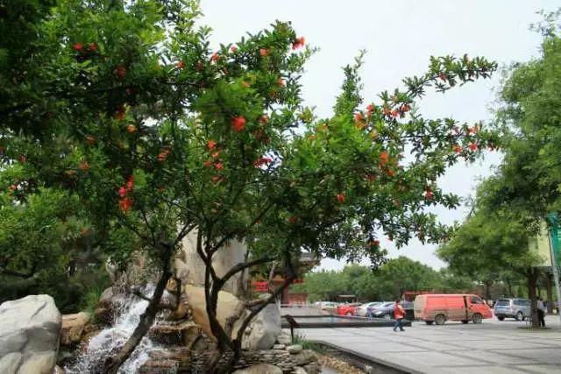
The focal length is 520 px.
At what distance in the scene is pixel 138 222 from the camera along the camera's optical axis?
24.7 feet

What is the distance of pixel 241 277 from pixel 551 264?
15.5 meters

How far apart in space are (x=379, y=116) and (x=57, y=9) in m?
4.30

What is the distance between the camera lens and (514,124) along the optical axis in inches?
561

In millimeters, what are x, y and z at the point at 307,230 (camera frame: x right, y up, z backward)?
(333, -546, -6438)

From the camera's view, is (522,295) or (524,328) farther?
(522,295)

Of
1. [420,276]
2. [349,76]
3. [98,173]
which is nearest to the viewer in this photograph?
[98,173]

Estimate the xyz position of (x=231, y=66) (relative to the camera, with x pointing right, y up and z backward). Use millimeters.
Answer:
(-394, 980, -4191)

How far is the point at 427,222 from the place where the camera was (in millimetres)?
7754

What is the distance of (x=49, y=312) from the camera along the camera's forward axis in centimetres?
892

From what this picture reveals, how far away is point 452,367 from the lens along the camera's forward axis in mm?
12039

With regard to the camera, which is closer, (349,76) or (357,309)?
(349,76)

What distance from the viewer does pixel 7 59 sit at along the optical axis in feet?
9.62

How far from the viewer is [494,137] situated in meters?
7.26

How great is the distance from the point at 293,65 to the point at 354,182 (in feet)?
7.38

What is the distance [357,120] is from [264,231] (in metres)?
2.08

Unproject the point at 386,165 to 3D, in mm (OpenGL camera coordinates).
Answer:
(1085, 216, -5312)

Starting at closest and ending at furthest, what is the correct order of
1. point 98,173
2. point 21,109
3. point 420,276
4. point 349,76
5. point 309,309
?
point 21,109
point 98,173
point 349,76
point 309,309
point 420,276

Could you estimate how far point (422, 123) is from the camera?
717cm

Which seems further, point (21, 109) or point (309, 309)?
point (309, 309)

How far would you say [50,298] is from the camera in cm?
963

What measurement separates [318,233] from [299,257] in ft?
3.01

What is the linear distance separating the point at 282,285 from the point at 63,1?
5.09m
